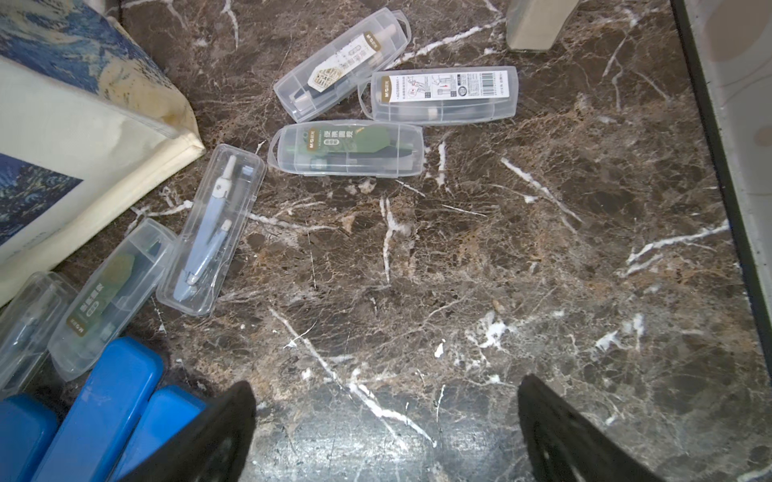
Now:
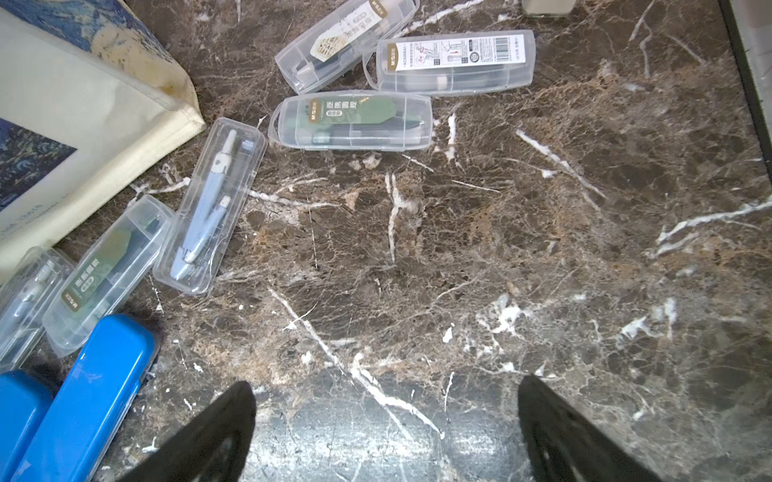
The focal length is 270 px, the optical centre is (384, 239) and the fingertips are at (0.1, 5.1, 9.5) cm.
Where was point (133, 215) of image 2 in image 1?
[135, 239]
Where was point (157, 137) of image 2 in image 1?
[158, 163]
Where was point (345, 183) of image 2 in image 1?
[341, 206]
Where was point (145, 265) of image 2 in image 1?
[149, 288]
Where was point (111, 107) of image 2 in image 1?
[117, 140]
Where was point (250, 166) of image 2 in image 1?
[250, 191]
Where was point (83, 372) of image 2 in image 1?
[92, 395]
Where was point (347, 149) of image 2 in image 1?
[343, 175]
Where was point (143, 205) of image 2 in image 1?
[144, 229]
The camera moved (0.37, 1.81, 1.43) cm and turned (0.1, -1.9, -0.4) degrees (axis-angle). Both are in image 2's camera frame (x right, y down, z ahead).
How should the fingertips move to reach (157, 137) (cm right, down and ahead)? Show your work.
Match in image 1: (158, 163)
Lens distortion: small
Without the rotation = (158, 163) rotated by (-0.1, 1.9, 0.4) degrees = (173, 164)
Disparity in y = 164 − 137 = 27 px
Pixels from centre = 164 − 239 = -75 px
Depth = (focal length × move down − pixels from centre × move ahead) / disparity = (270 × 1.81 − (-75) × 1.43) / 27 = (488.7 − (-107.25)) / 27 = 595.95 / 27 = 22.1 cm
Right of the camera ≈ -18.6 cm
Down from the camera ≈ -7.8 cm
Offset = (right, down, depth) − fingertips = (-18.6, -7.8, 22.1) − (0.1, 5.1, 9.5) = (-18.7, -12.9, 12.6) cm
Between the fingers? no
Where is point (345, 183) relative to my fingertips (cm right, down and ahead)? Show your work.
Match in image 1: (341, 206)
Lens distortion: small
Without the rotation = (341, 206) rotated by (-0.1, 1.9, 0.4) degrees = (350, 206)
Disparity in y = 206 − 183 = 23 px
Pixels from centre = 206 − 239 = -33 px
Depth = (focal length × move down − pixels from centre × move ahead) / disparity = (270 × 1.81 − (-33) × 1.43) / 23 = (488.7 − (-47.19)) / 23 = 535.89 / 23 = 23.3 cm
Right of the camera ≈ -3.4 cm
Down from the camera ≈ -4.5 cm
Offset = (right, down, depth) − fingertips = (-3.4, -4.5, 23.3) − (0.1, 5.1, 9.5) = (-3.5, -9.6, 13.8) cm
Between the fingers? no
